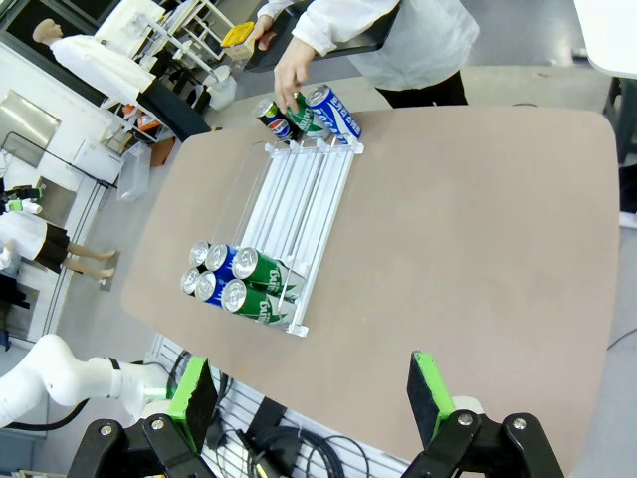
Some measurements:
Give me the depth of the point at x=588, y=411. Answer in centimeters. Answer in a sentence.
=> The depth of the point at x=588, y=411 is 33.8 centimeters.
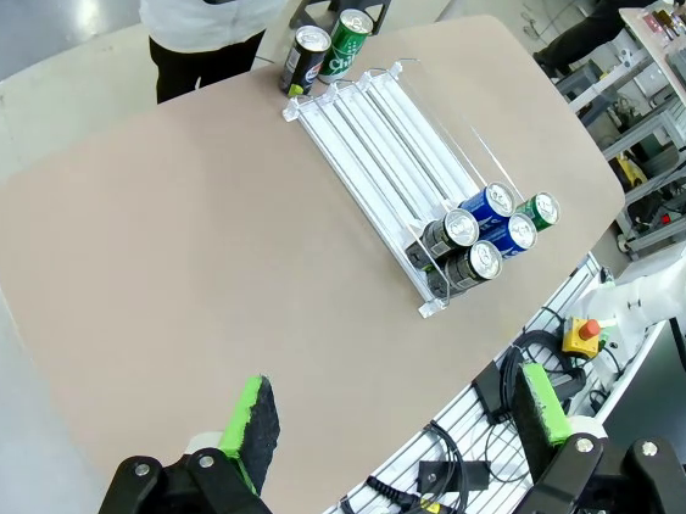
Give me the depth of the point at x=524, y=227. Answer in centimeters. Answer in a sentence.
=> The depth of the point at x=524, y=227 is 56.7 centimeters.
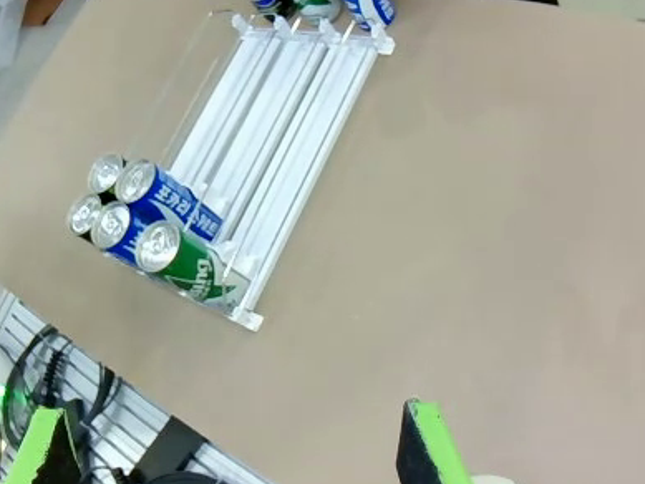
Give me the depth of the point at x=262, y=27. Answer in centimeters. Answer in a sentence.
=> The depth of the point at x=262, y=27 is 80.0 centimeters.
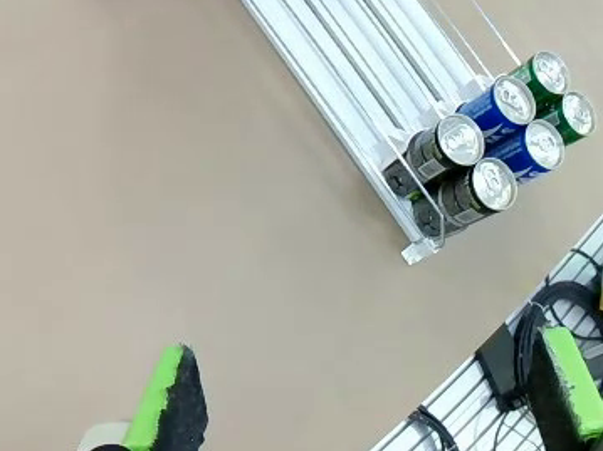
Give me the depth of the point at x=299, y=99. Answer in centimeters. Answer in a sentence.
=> The depth of the point at x=299, y=99 is 64.0 centimeters.
